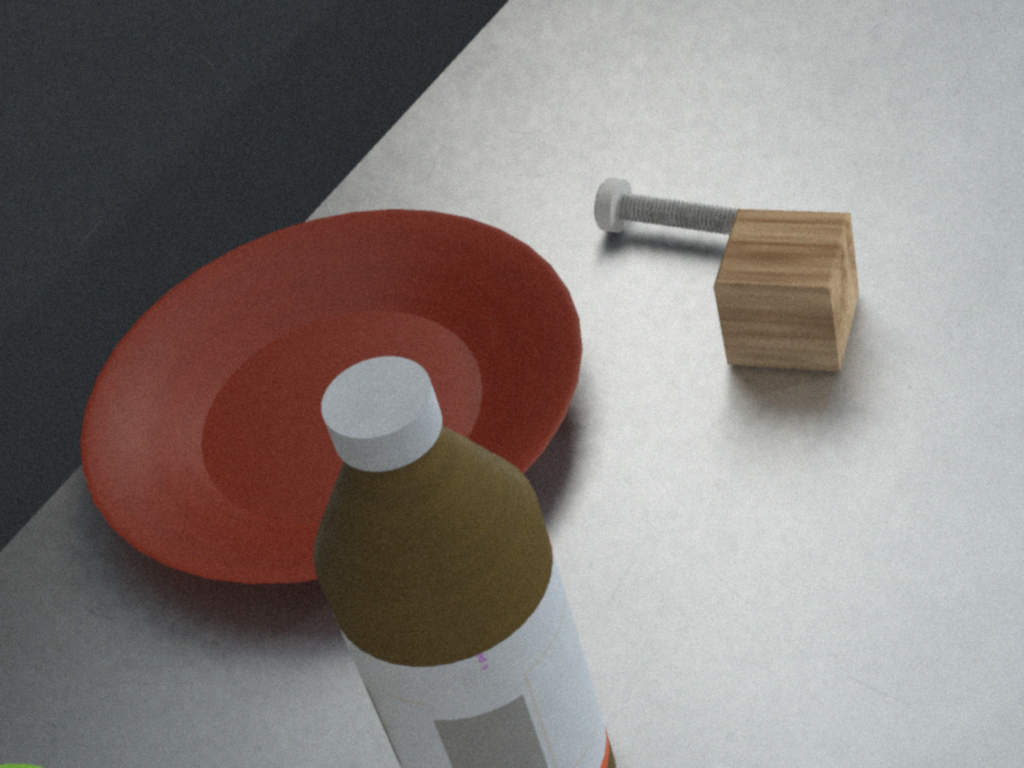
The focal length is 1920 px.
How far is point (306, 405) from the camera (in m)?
0.781
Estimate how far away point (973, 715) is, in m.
0.620
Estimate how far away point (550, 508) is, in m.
0.720
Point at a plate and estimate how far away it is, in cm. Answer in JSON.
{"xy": [262, 359], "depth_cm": 80.6}
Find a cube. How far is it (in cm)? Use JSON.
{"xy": [787, 289], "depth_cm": 71.3}
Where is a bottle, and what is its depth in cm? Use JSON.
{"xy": [449, 587], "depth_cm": 52.2}
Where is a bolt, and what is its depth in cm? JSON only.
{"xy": [656, 210], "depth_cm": 80.3}
